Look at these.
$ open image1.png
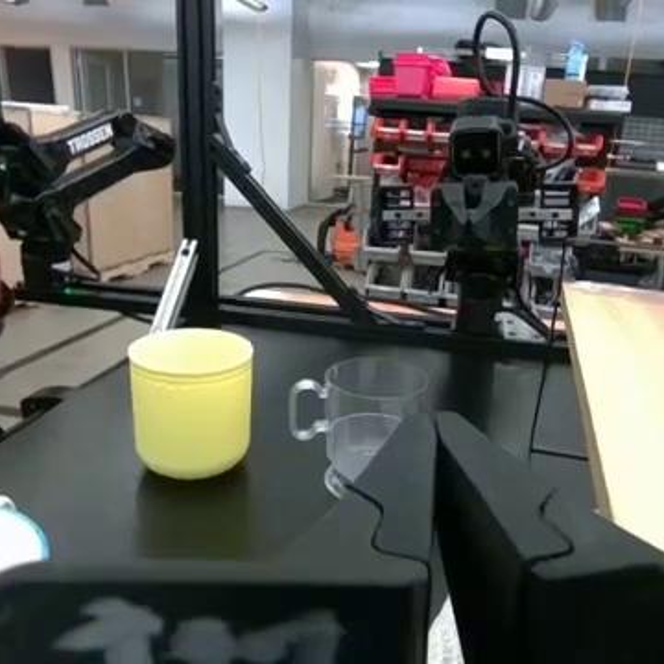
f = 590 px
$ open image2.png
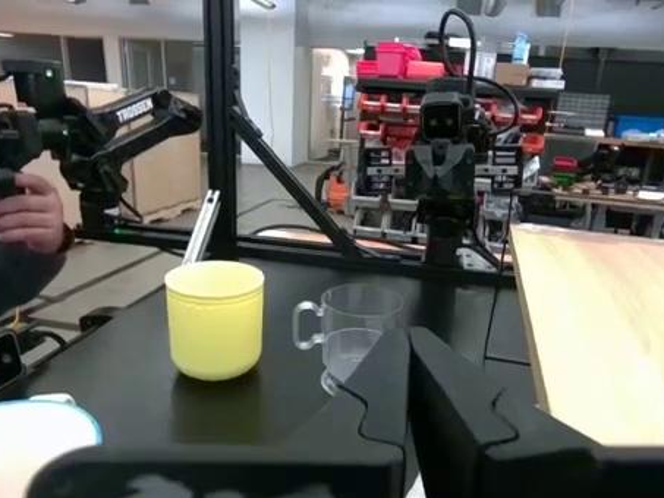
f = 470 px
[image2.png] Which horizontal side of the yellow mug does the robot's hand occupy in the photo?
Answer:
right
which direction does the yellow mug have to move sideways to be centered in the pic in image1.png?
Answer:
right
